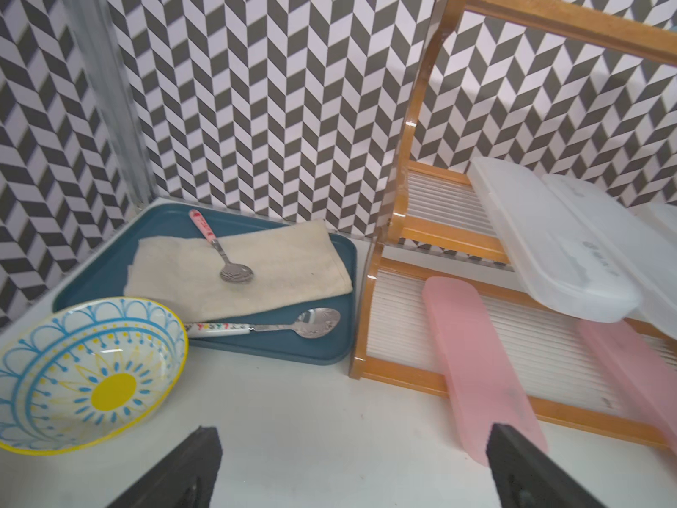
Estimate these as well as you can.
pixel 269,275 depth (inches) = 14.4
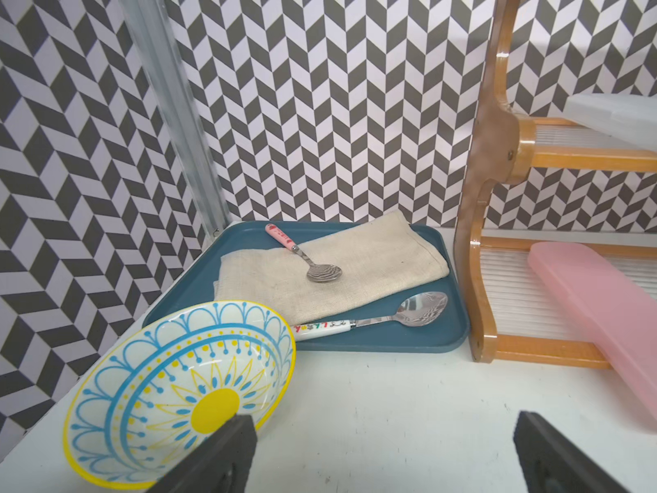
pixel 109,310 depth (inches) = 13.7
